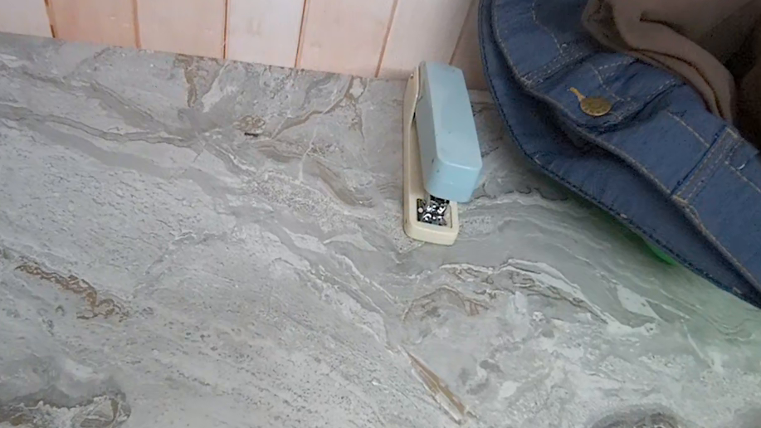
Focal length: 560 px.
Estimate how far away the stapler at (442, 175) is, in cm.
42.3
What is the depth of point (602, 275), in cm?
43.3
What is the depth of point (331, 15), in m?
0.479
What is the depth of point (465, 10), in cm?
49.6
